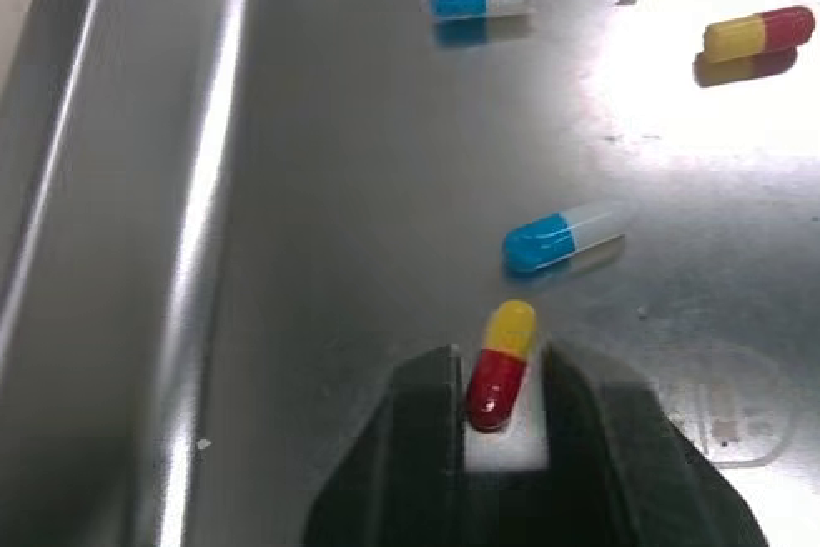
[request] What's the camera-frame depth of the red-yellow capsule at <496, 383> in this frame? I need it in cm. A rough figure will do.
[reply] Close to 10 centimeters.
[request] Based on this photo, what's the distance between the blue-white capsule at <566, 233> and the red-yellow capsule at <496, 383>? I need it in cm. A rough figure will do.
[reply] That's roughly 3 centimeters.
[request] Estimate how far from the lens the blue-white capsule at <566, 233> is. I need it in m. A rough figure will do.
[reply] Depth: 0.11 meters.
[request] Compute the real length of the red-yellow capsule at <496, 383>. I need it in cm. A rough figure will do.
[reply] About 2 centimeters, I think.
